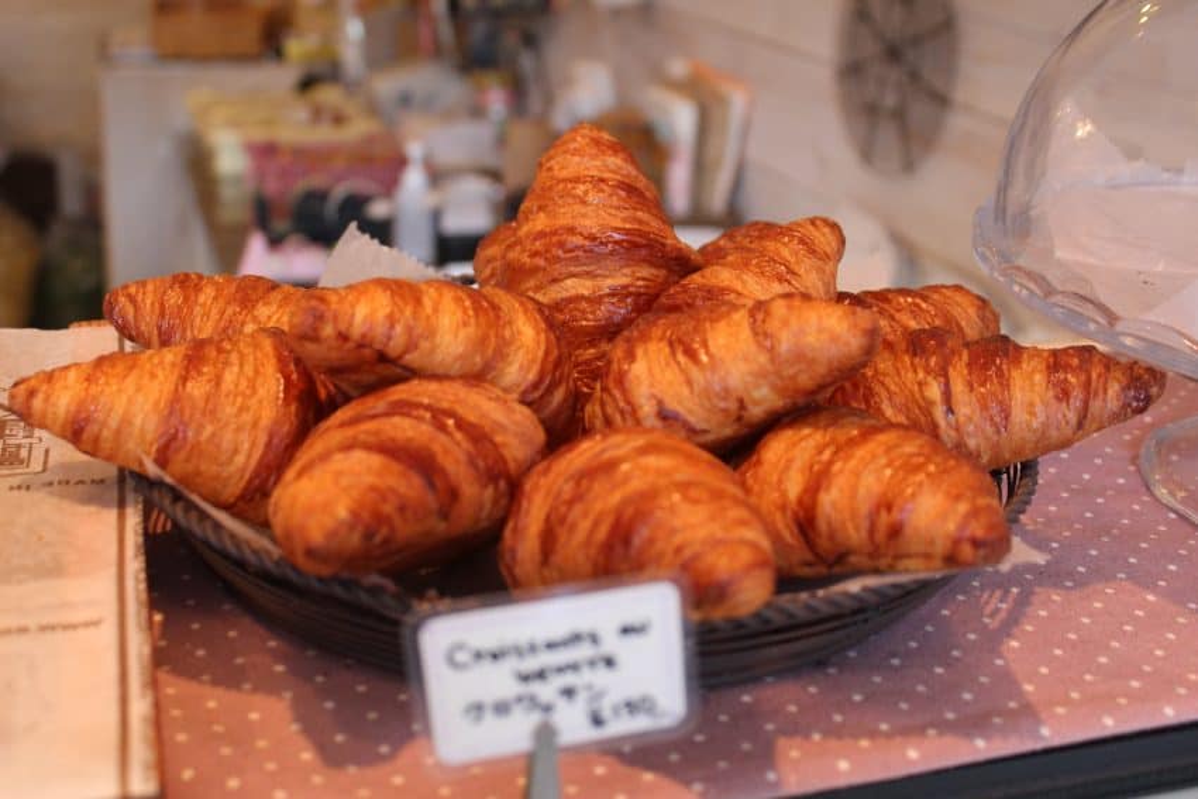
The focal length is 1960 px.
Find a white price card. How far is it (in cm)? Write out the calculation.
Location: (554, 671)
Opposite edges: (424, 691), (687, 648)
Span in the image = sqrt((687 - 424)^2 + (691 - 648)^2) = 266 px
Physical span: about 8.0 cm
Distance = focal length * physical span / span in the image = 1960 * 8.0 / 266 = 58.9 cm
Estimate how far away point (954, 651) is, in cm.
72.0
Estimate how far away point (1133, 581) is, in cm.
78.1
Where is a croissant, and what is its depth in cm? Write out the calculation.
Location: (1001, 393)
Opposite edges: (837, 388), (1159, 396)
Span in the image = sqrt((1159 - 837)^2 + (396 - 388)^2) = 322 px
Physical span: about 12.3 cm
Distance = focal length * physical span / span in the image = 1960 * 12.3 / 322 = 74.9 cm
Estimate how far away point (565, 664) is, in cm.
58.7
